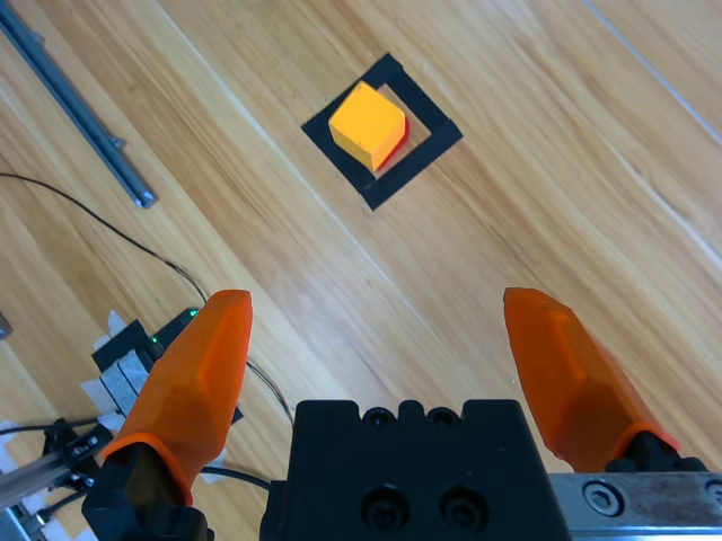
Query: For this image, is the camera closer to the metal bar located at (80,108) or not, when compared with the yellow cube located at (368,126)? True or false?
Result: False.
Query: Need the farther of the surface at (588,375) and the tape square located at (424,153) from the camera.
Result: the tape square located at (424,153)
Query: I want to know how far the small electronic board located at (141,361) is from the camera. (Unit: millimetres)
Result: The camera is 381 mm from the small electronic board located at (141,361).
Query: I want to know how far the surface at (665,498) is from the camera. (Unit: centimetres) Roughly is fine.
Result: Roughly 7 cm from the viewpoint.
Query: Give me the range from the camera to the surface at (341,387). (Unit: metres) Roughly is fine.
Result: About 0.39 m from the camera.
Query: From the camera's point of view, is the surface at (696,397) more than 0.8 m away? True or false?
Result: False.
